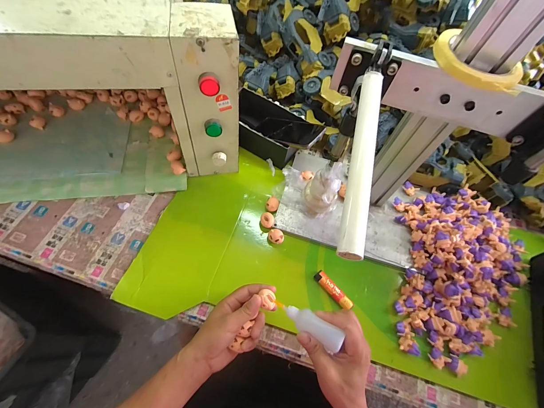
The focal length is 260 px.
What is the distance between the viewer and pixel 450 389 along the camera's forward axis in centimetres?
40.2

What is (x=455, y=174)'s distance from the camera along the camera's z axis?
20.84 inches

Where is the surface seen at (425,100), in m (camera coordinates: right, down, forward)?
(0.192, -0.130, 0.323)

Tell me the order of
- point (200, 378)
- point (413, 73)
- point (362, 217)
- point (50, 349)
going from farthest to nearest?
point (50, 349) → point (200, 378) → point (413, 73) → point (362, 217)

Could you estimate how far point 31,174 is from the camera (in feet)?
1.580

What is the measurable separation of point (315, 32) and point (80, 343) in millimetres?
1066

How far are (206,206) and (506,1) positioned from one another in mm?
479

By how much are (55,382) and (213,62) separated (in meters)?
0.934

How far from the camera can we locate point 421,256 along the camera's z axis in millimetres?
481

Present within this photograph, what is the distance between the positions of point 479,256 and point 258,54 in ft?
2.199

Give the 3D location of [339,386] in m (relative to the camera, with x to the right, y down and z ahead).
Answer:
(0.081, 0.220, 0.312)

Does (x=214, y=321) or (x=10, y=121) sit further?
(x=10, y=121)

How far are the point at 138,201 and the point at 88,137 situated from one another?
0.188 m

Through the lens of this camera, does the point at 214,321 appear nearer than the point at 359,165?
No

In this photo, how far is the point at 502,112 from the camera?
0.309 metres

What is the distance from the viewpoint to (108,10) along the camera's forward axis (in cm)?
31.4

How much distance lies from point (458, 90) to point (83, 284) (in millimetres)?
603

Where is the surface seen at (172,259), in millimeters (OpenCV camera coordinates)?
(-174, 97, 453)

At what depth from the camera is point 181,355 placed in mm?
345

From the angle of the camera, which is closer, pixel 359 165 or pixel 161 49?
pixel 359 165

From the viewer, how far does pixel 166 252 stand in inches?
17.98

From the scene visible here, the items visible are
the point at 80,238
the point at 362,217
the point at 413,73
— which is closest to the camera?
the point at 362,217

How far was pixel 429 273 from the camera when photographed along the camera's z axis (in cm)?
47.3
